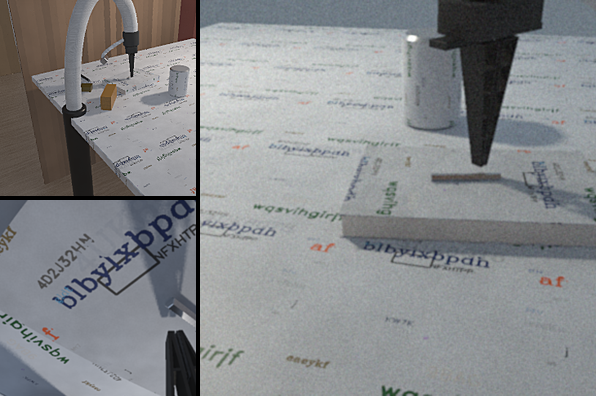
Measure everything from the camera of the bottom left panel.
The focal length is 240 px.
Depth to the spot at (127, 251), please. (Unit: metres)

Approx. 0.108 metres.

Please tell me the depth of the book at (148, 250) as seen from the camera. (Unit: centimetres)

Approx. 10.7 centimetres.

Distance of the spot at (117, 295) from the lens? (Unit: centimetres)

Approx. 12.6 centimetres.

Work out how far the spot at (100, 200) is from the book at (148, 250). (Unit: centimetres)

Approx. 3.2 centimetres.

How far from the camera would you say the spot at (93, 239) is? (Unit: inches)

Approx. 4.1 inches.

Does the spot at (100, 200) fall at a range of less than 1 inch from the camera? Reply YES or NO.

NO.

